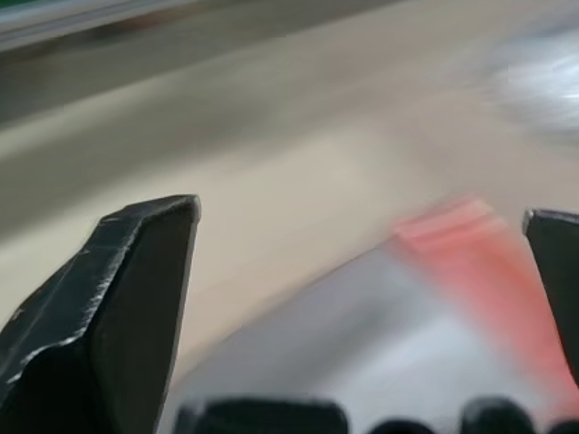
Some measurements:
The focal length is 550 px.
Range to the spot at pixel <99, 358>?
About 6.3 centimeters.
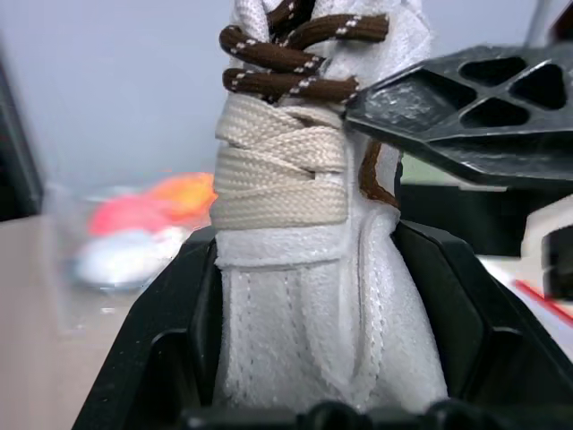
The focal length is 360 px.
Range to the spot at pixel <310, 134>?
About 6.8 centimeters.
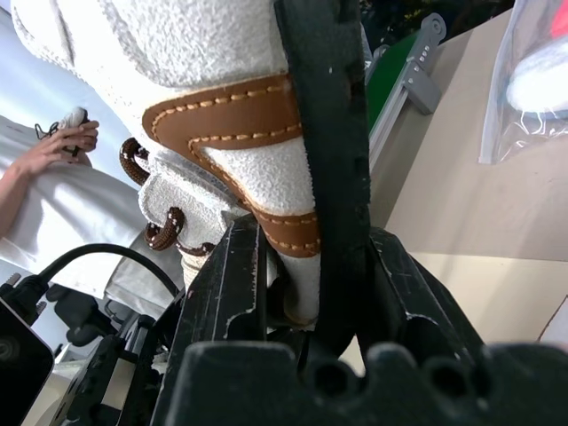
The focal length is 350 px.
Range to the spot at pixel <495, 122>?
About 35.5 centimeters.
